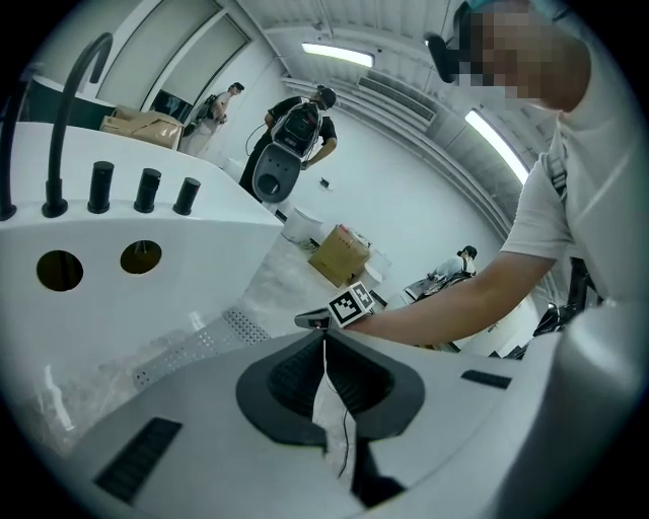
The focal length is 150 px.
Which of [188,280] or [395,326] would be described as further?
[188,280]

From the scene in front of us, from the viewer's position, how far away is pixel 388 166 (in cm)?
236.5

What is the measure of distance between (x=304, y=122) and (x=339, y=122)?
2206 millimetres

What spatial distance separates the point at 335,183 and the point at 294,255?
1.580 metres

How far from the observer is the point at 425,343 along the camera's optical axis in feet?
0.847

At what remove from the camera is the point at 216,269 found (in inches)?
20.27

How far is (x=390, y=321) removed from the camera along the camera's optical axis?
11.38 inches

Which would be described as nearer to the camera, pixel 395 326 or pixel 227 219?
pixel 395 326

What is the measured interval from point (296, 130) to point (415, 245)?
249.7 cm

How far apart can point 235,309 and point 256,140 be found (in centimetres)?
345.2

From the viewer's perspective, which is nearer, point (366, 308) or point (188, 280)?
point (366, 308)

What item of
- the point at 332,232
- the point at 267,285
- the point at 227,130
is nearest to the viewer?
the point at 267,285

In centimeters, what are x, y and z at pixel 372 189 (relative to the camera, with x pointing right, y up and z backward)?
(84.0, 119.6, -250.8)

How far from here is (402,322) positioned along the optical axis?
278 millimetres

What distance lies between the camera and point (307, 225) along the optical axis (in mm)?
2296

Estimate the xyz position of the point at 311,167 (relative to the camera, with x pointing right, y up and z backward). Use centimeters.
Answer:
(-25.1, 170.5, -268.4)

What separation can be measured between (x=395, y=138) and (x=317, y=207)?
6.329 feet

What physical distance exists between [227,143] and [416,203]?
395.7cm

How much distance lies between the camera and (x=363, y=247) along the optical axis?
78.42 inches

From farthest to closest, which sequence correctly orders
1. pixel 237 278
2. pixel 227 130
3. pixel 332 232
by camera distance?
pixel 227 130 > pixel 332 232 > pixel 237 278

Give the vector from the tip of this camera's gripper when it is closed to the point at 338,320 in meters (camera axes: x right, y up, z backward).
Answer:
(0.020, -0.082, -0.197)

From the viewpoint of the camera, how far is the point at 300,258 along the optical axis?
81.68 inches

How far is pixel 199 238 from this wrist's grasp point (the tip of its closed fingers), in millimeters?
458

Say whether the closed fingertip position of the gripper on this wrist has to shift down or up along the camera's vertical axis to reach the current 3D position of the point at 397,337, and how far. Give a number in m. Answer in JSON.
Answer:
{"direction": "down", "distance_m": 0.110}

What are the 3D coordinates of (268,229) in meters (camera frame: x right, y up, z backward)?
(-0.253, 0.121, -0.654)

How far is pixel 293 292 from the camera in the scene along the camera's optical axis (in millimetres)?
1358

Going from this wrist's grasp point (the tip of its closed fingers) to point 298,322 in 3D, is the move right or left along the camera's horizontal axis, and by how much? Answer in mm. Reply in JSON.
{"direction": "left", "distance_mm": 77}
